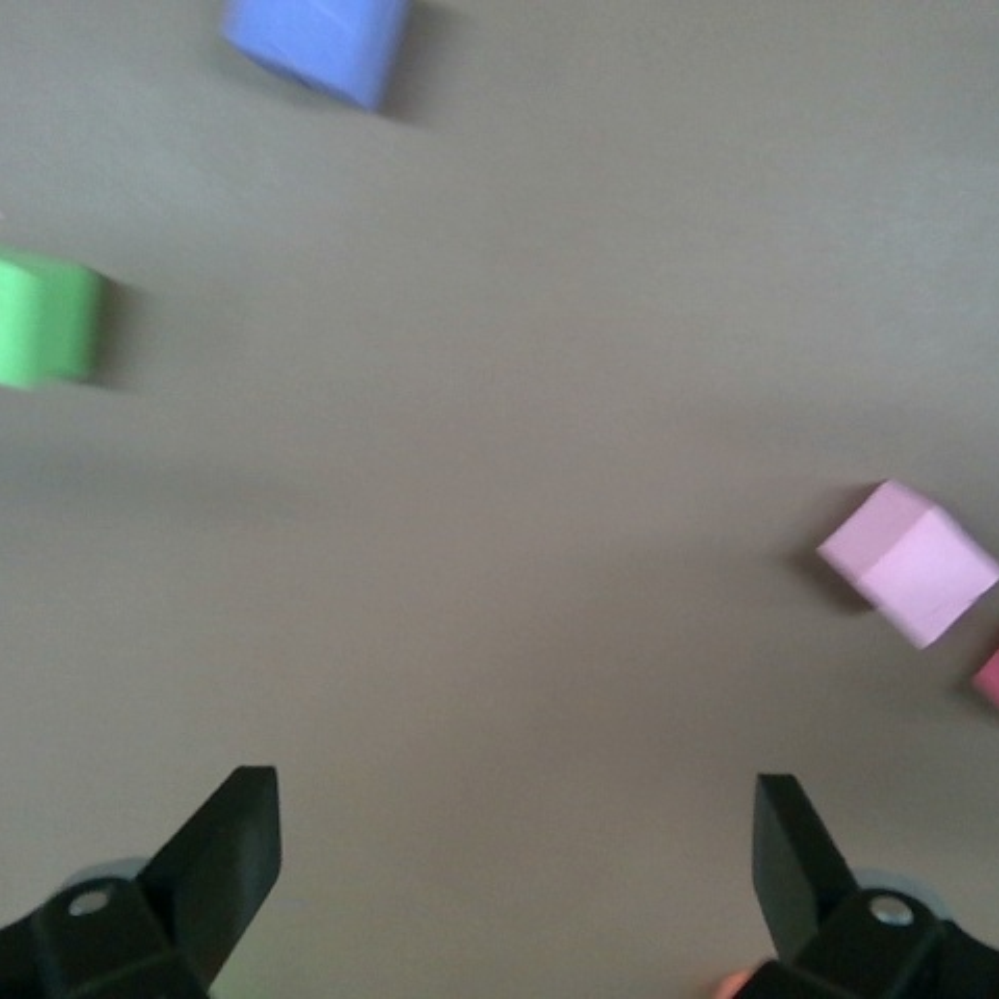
Operator: Suppose the pinkish block at column 906, row 556 is pushed on its right side, camera view. Does it slide toward the purple block at column 338, row 46?
Robot: Yes.
Operator: Shifting my gaze from the pinkish block at column 906, row 556 to the purple block at column 338, row 46 in this shot, do my eyes move left or right?
Robot: Left.
